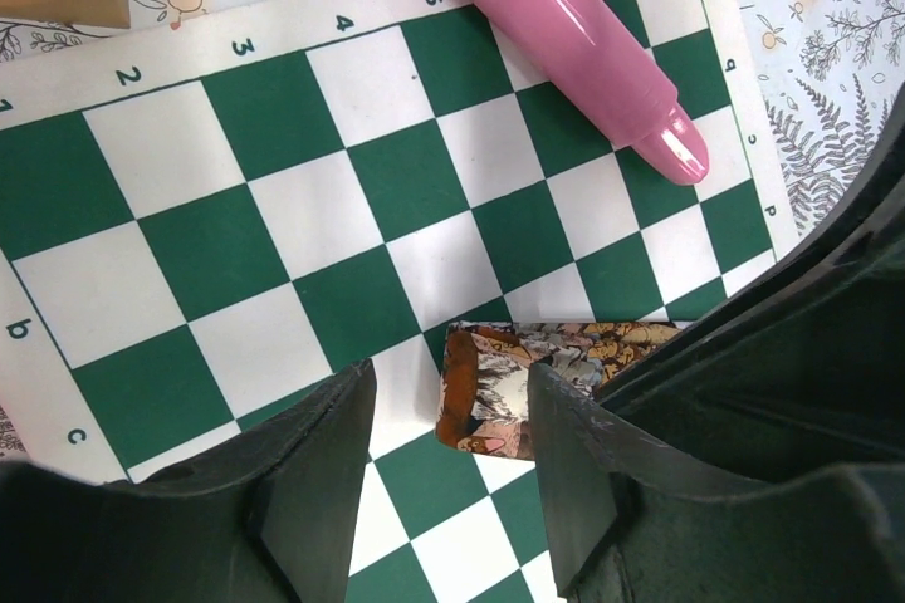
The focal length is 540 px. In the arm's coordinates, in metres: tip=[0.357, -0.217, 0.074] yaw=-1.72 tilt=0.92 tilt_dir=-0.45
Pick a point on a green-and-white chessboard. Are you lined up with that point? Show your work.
Green-and-white chessboard: pixel (272, 185)
Going straight down, the gripper lands at: (390, 355)
Error right in the image ≈ -0.044 m
Error up in the image ≈ 0.061 m
Image right, in the arm's axes = (cos(yaw), sin(yaw)) = (cos(-1.72), sin(-1.72)) = (-0.149, -0.989)
Image up, in the arm's axes = (-sin(yaw), cos(yaw)) = (0.989, -0.149)
Move = error right × image right + error up × image up = -0.044 × (-0.149, -0.989) + 0.061 × (0.989, -0.149) = (0.067, 0.034) m
Target = tip + move = (0.357, -0.217) + (0.067, 0.034) = (0.424, -0.183) m
Distance to move = √(0.067² + 0.034²) = 0.075 m
Lined up (within 0.02 m)? 0.075 ≥ 0.02, so no
